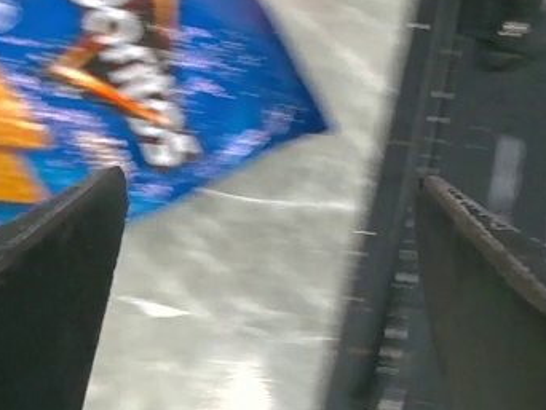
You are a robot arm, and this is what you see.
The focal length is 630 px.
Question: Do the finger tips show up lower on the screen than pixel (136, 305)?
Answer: No.

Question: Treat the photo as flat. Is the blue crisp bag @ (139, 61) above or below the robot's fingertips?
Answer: Above.

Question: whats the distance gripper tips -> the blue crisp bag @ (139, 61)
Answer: About 26.3 centimeters.

